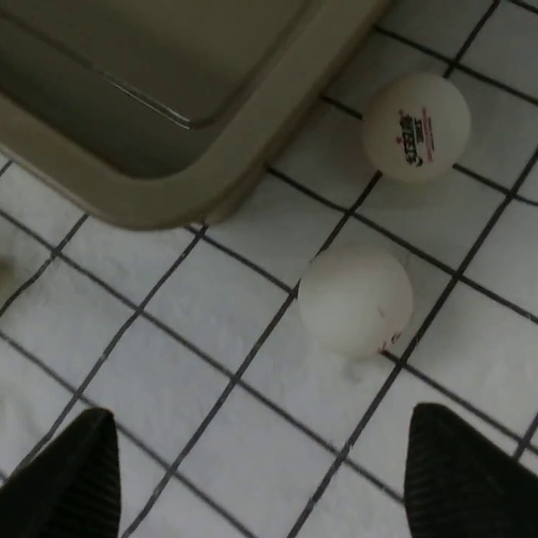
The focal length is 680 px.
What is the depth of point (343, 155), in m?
0.29
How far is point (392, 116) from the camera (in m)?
0.26
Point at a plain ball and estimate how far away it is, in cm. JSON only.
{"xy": [356, 299], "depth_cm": 24.1}
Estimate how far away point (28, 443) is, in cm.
27.4
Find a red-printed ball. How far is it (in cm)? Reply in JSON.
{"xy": [417, 127], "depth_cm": 25.2}
